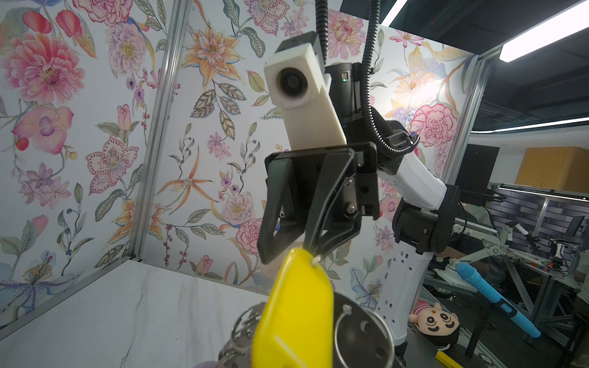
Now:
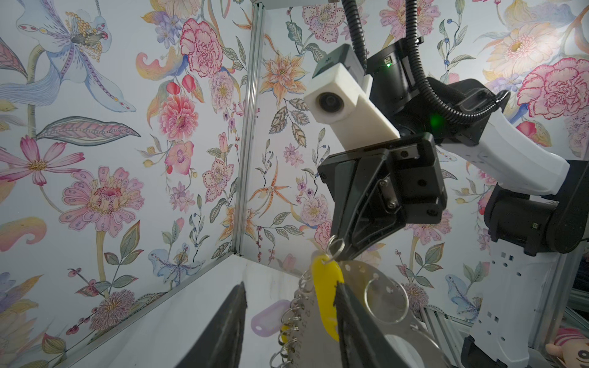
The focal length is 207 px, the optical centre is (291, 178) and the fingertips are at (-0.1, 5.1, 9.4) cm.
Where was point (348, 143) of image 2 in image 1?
[297, 138]
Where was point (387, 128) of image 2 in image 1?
[338, 131]
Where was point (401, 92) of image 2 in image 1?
[349, 110]
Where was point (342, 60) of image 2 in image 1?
[311, 42]
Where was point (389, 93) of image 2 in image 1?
[339, 107]
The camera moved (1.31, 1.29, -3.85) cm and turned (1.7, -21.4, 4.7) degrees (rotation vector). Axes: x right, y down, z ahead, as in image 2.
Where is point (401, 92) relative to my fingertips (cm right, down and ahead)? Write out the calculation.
In image 1: (349, 110)
Lens distortion: small
With the camera's turn undone = (349, 110) rotated by (-1.7, 21.4, -4.7) degrees = (439, 95)
Disparity in x = 439 - 401 = 38 px
Pixels from centre = 439 - 291 = 148 px
Depth = (focal length · move right - pixels from centre · move ahead) / disparity = (207 · 1.31 - 148 · (-3.85)) / 38 = (271.17 - (-569.8)) / 38 = 840.97 / 38 = 22.1 cm
Right of the camera ≈ 11.8 cm
Down from the camera ≈ -8.7 cm
From the fingertips = (right, down, depth) - fingertips = (11.8, -8.7, 22.1) - (-0.1, 5.1, 9.4) = (11.9, -13.8, 12.7) cm
Between the fingers? no
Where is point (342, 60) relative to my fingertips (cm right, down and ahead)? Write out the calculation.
In image 1: (311, 42)
Lens distortion: small
With the camera's turn undone = (311, 42) rotated by (-1.7, 21.4, -4.7) degrees = (382, 33)
Disparity in x = 382 - 342 = 40 px
Pixels from centre = 382 - 291 = 91 px
Depth = (focal length · move right - pixels from centre · move ahead) / disparity = (207 · 1.31 - 91 · (-3.85)) / 40 = (271.17 - (-350.35)) / 40 = 621.52 / 40 = 15.5 cm
Right of the camera ≈ 3.8 cm
Down from the camera ≈ -8.3 cm
From the fingertips = (right, down, depth) - fingertips = (3.8, -8.3, 15.5) - (-0.1, 5.1, 9.4) = (3.9, -13.4, 6.1) cm
Between the fingers? no
